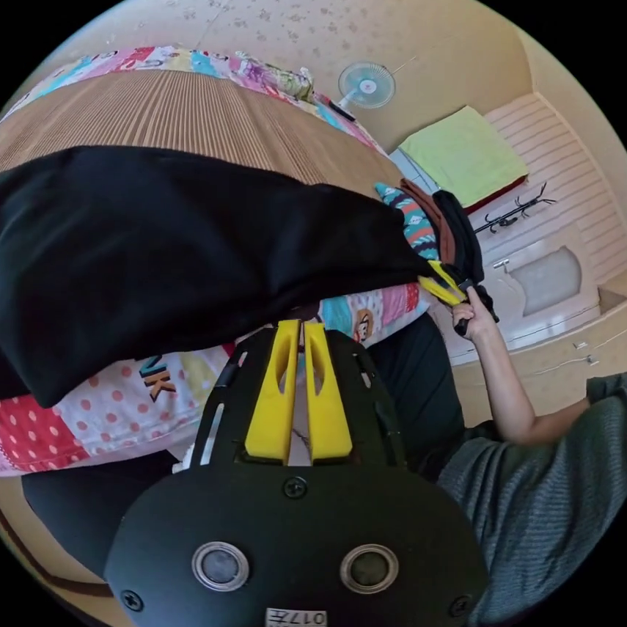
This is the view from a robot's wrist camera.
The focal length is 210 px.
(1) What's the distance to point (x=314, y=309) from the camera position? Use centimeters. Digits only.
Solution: 28.5
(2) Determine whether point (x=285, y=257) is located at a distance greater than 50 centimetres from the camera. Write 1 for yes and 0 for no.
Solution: 0
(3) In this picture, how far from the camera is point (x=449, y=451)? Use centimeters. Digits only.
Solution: 28.7
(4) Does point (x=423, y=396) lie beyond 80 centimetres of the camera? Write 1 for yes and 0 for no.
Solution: 0
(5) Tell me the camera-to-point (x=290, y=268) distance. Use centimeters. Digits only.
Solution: 24.5
